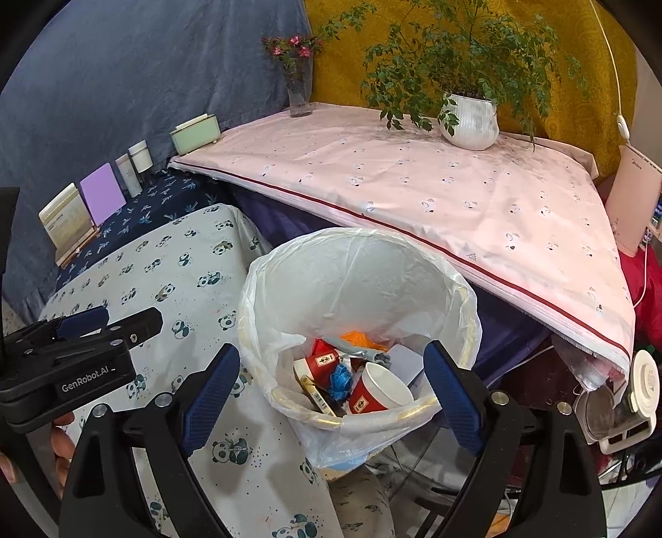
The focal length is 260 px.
[request] Depth of pixel <428, 229> from the viewer? (Unit: cm) Answer in a sentence.
[reply] Measured from the camera, pixel <428, 229> is 28 centimeters away.
[request] Tell me if pixel <139, 331> is farther away than pixel <516, 264>.
[reply] No.
[request] What's the camera depth reading for the bin at <464, 315>? (Unit: cm) Answer in a sentence.
[reply] The distance between the lens and the bin at <464, 315> is 23 centimeters.
[request] quick q: pixel <509, 377> farther from cam than pixel <191, 125>?
[reply] No.
